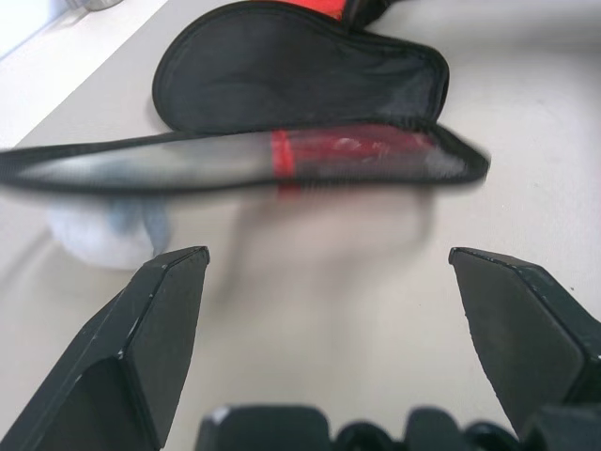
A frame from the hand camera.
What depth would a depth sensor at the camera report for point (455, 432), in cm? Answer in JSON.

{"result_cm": 5.7}

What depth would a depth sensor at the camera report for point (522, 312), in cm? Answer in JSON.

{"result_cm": 7.2}

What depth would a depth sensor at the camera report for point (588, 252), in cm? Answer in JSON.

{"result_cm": 21.1}

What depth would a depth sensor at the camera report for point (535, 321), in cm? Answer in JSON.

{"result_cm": 6.8}

